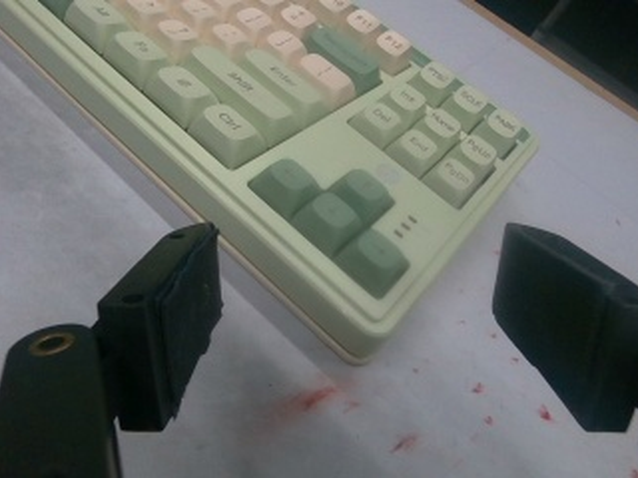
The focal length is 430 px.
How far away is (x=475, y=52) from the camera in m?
0.331

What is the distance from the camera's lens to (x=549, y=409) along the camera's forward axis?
0.156 m

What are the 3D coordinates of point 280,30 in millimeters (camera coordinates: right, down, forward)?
(-17, -92, 190)

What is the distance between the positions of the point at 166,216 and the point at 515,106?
0.832ft

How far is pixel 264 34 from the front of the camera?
190mm

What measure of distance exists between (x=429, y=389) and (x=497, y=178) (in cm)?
9.4

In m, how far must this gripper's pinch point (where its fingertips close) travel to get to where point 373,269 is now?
0.021

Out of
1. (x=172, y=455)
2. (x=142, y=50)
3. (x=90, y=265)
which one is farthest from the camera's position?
(x=142, y=50)

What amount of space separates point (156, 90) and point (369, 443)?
137mm

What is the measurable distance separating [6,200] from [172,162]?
0.170 feet

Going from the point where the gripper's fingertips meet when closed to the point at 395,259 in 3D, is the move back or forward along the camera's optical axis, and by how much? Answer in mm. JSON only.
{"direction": "forward", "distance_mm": 23}

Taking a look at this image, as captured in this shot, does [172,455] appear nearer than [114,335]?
No

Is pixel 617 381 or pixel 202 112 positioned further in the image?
pixel 202 112

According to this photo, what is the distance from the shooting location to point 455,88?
0.206 meters

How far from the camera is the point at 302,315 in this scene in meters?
0.141

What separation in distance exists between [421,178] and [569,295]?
0.100 meters

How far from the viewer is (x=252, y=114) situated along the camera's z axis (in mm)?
157

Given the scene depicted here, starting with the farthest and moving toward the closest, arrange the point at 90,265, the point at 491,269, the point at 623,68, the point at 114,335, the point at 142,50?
the point at 623,68 > the point at 491,269 > the point at 142,50 > the point at 90,265 > the point at 114,335

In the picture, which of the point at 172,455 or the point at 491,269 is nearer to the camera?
the point at 172,455

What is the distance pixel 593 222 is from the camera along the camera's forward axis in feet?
0.797

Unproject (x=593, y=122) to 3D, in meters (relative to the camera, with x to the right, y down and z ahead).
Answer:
(0.210, -0.090, 0.328)

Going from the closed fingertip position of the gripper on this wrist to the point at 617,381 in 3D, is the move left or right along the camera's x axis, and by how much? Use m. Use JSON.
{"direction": "right", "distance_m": 0.038}

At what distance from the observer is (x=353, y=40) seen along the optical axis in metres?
0.207

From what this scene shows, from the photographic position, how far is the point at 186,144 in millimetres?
147

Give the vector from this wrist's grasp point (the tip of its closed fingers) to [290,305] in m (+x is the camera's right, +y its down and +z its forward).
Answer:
(-0.020, 0.015, 0.030)

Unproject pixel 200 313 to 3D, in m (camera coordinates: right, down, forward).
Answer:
(-0.024, 0.015, 0.088)
